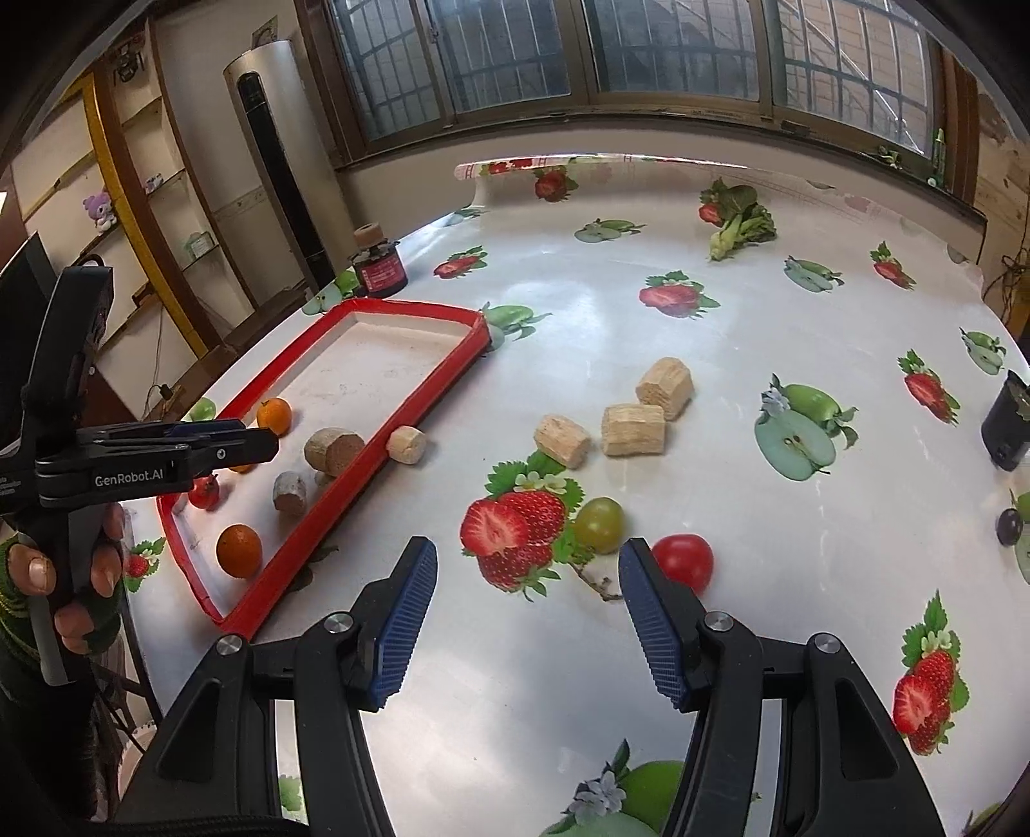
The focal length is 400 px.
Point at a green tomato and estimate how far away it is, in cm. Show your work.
Location: (599, 525)
Opposite edges: (588, 549), (613, 499)
Span in pixels = √((613 - 588)² + (549 - 499)²) = 56 px
Physical span ≈ 2.7 cm
Distance = focal length · physical span / span in pixels = 400 · 2.7 / 56 = 19.3 cm
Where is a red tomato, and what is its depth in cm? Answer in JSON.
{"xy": [204, 492], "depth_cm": 24.7}
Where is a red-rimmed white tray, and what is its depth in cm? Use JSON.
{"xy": [413, 402], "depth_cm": 25.8}
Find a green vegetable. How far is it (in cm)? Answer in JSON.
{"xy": [741, 225], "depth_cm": 37.8}
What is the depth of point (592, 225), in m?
0.480
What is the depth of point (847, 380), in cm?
23.3
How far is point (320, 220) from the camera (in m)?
1.553
